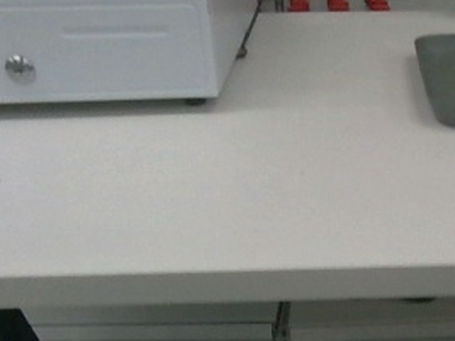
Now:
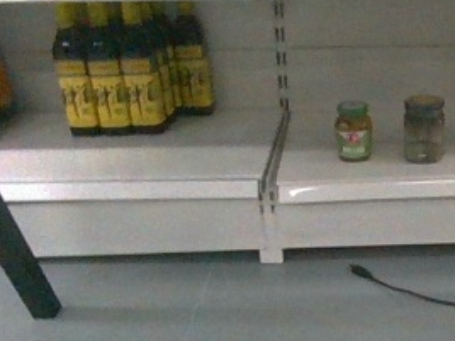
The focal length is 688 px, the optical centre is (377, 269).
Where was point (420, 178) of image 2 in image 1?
[415, 321]
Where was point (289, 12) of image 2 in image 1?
hidden
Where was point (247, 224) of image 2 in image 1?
out of view
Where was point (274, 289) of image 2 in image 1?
out of view
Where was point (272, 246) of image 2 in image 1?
out of view
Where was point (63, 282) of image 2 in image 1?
out of view
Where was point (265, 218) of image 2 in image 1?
out of view
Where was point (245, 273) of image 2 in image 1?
out of view
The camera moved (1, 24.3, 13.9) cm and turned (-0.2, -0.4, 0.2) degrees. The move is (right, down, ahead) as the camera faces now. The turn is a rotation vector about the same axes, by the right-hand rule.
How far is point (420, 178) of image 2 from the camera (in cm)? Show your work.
Match in image 1: (415, 321)
Lens distortion: small
Corrected for the turn = (415, 321) rotated by (0.2, 0.4, -0.2) degrees = (420, 318)
Shift in y = 318 − 178 = 140 px
Pixels from centre = 318 − 269 = 49 px
Depth = (focal length × move down − pixels from centre × move ahead) ÷ shift = (688 × 24.3 − 49 × 13.9) ÷ 140 = (16718.4 − 681.1) ÷ 140 = 16037.3 ÷ 140 = 114.6 cm
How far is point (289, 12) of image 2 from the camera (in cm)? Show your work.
Match in image 1: hidden, so can't triangulate
Estimated depth ≈ 137.3 cm
